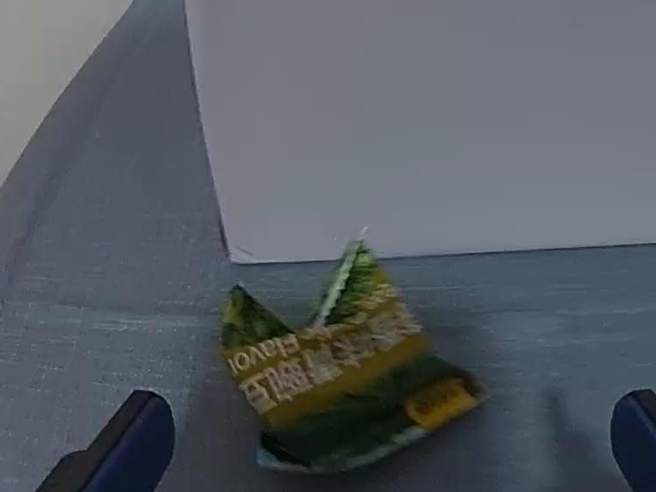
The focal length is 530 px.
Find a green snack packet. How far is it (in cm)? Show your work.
Pixel: (354, 385)
Opposite edges: (246, 397), (421, 327)
Size in pixels = sqrt((421 - 246)^2 + (397 - 327)^2) = 188 px
Real size ≈ 4.8 cm
Depth = focal length * real size / size in pixels = 530 * 4.8 / 188 = 13.5 cm
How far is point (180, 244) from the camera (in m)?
0.186
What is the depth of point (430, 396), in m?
0.146
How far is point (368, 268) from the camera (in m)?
0.151
